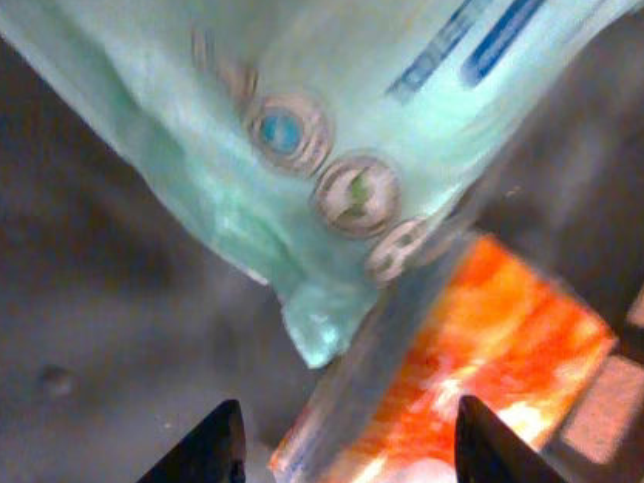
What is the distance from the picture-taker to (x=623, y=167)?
0.138 metres

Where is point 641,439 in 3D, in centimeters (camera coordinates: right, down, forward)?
(7.4, 4.6, 11.1)

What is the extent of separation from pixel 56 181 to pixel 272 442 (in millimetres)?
78

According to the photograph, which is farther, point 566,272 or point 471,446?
point 566,272

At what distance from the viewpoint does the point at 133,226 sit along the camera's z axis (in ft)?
0.357

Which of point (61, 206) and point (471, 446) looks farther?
point (61, 206)

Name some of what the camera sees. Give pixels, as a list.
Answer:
- orange packet (491,357)
- pale green packet (308,110)

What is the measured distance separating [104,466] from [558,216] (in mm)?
131

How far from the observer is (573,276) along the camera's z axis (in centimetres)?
13.8

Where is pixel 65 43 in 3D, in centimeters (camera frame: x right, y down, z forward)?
(-4.8, -3.7, 9.7)

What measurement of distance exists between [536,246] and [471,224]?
0.023m

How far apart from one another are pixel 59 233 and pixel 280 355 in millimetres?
55

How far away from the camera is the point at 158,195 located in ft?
0.356

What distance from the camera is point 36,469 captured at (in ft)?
0.367

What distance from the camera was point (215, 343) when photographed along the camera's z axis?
0.386 feet

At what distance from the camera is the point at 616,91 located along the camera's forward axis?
135 mm

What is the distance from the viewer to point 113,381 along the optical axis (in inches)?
4.46

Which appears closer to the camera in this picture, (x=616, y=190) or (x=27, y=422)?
(x=27, y=422)
